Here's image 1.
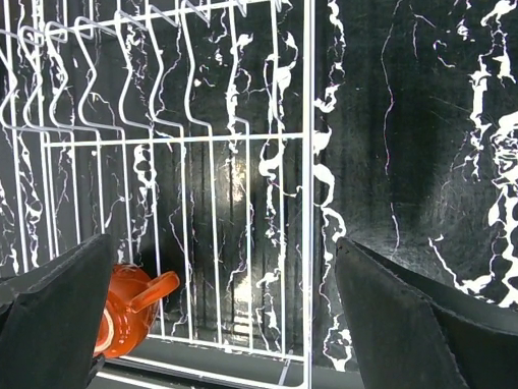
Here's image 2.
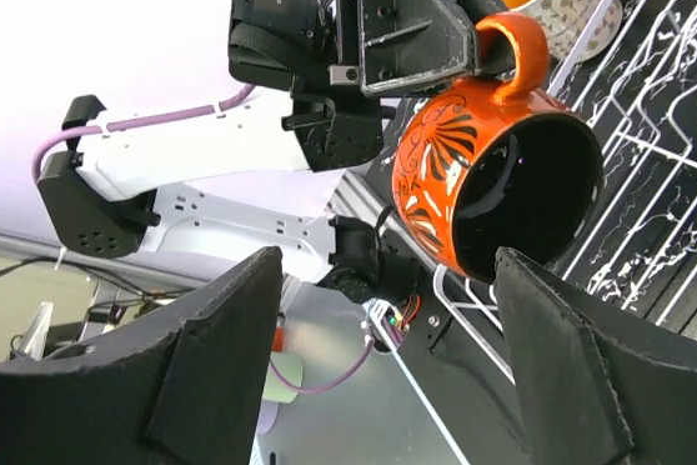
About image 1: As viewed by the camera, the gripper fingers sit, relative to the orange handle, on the right.
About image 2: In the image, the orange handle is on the right.
